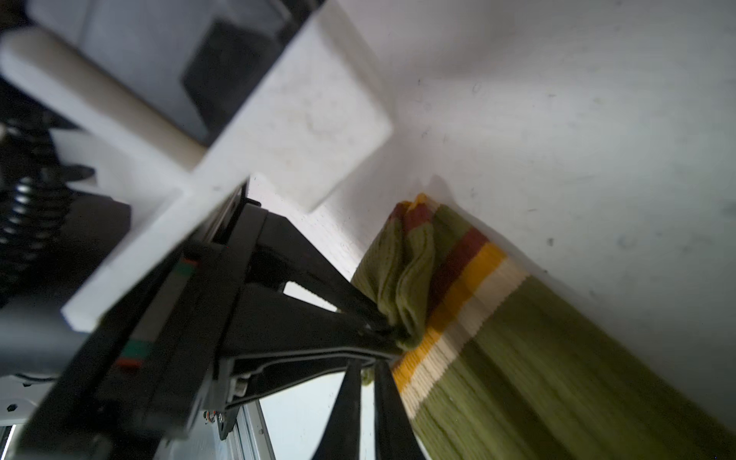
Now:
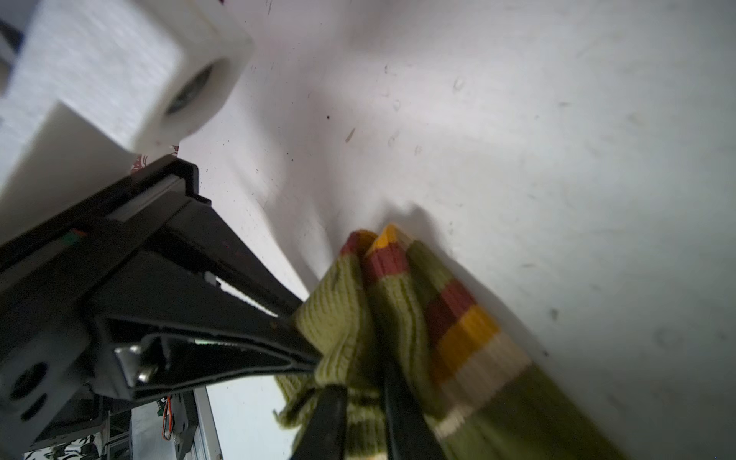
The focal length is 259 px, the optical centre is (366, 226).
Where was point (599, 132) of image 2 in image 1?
[574, 112]
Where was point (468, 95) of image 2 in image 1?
[483, 95]
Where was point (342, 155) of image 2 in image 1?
[382, 150]
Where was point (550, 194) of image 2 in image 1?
[544, 157]
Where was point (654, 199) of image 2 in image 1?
[612, 152]
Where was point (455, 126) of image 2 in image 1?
[474, 118]
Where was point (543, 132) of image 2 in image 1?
[537, 115]
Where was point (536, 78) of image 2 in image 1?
[531, 80]
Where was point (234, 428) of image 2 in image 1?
[278, 400]
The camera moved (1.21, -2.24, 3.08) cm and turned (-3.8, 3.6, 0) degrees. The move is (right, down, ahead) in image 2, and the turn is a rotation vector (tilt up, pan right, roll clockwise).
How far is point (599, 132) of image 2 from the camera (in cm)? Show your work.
In image 1: (574, 112)
Lens distortion: small
Corrected for the turn = (574, 112) rotated by (3.8, -3.6, 0) degrees = (554, 97)
Shift in x = 554 − 599 = -45 px
Pixels from centre = 554 − 366 = 188 px
Depth = (focal length × move right − pixels from centre × move ahead) ÷ shift = (259 × 1.21 − 188 × 3.08) ÷ (-45) = (313.39 − 579.04) ÷ (-45) = -265.65 ÷ (-45) = 5.9 cm
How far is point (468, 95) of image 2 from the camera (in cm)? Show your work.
In image 1: (483, 95)
Lens distortion: small, but non-square pixels can throw off triangulation
Depth by eye ≈ 8.1 cm
